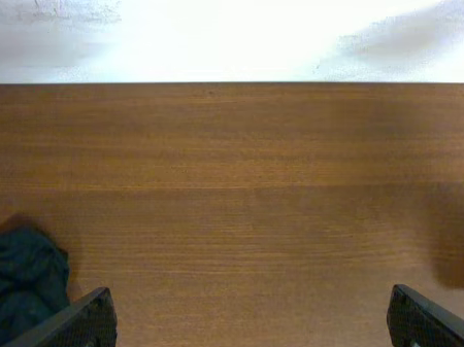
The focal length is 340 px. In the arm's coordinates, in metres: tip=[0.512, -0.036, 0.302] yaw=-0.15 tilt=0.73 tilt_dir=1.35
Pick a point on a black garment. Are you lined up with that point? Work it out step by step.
Black garment: pixel (4, 295)
Spot straight below the gripper: (237, 285)
Gap right in the image ≈ -0.248 m
Gap up in the image ≈ -0.013 m
Image right, in the arm's axes = (cos(yaw), sin(yaw)) = (cos(-0.15), sin(-0.15)) = (0.989, -0.149)
Image up, in the arm's axes = (-sin(yaw), cos(yaw)) = (0.149, 0.989)
Move = gap right × image right + gap up × image up = -0.248 × (0.989, -0.149) + (-0.013) × (0.149, 0.989) = (-0.247, 0.024) m
Goal = tip + move = (0.512, -0.036) + (-0.247, 0.024) = (0.265, -0.012) m
Length of the move = √((-0.247)² + 0.024²) = 0.248 m
Lined up (within 0.02 m)? 0.248 ≥ 0.02, so no
